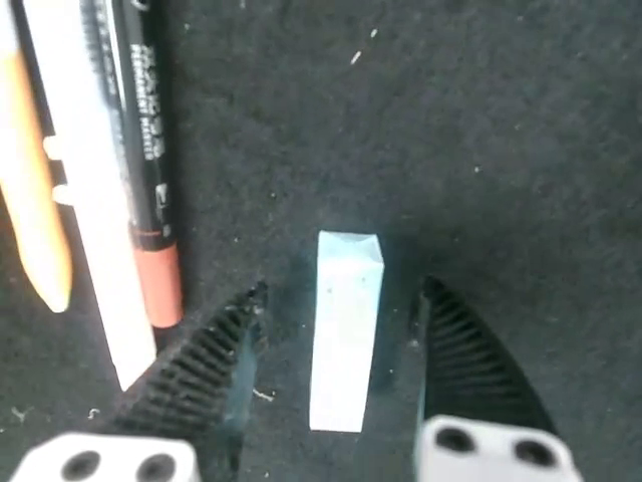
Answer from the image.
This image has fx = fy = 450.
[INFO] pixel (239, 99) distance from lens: 11.0 centimetres
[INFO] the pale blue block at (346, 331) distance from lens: 12.2 centimetres
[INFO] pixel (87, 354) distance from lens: 14.8 centimetres
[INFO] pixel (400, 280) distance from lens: 13.2 centimetres
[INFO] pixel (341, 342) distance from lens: 12.4 centimetres
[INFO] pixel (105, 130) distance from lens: 10.8 centimetres
